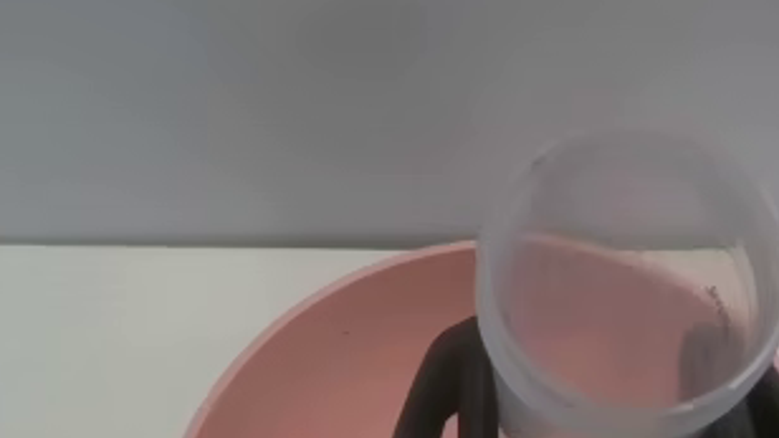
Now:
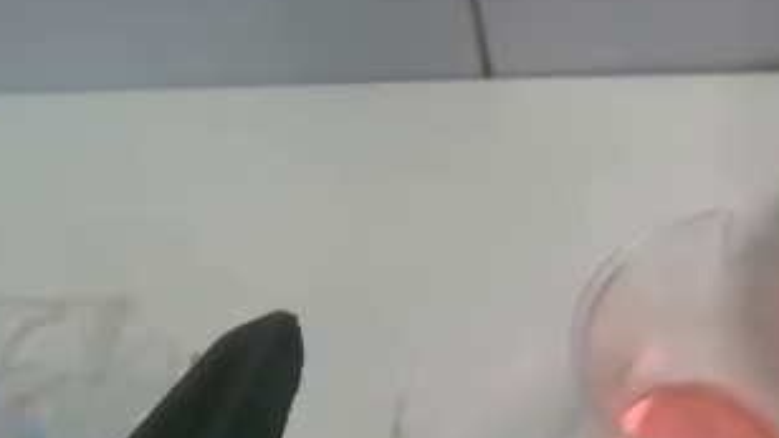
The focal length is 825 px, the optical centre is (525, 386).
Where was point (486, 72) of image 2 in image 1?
out of view
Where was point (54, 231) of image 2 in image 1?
out of view
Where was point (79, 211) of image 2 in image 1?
out of view
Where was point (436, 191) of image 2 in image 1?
out of view
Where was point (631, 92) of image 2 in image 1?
[144, 268]
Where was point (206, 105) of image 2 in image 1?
out of view
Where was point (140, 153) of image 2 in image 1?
out of view
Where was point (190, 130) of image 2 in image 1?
out of view
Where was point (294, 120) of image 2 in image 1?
out of view
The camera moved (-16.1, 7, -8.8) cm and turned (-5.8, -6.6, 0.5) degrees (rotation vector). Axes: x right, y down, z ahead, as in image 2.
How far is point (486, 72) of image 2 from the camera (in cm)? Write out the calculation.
In image 1: out of view, so can't triangulate
Estimated depth: about 41.7 cm
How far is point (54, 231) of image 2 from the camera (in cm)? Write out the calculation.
In image 1: out of view, so can't triangulate
Estimated depth: about 41.0 cm
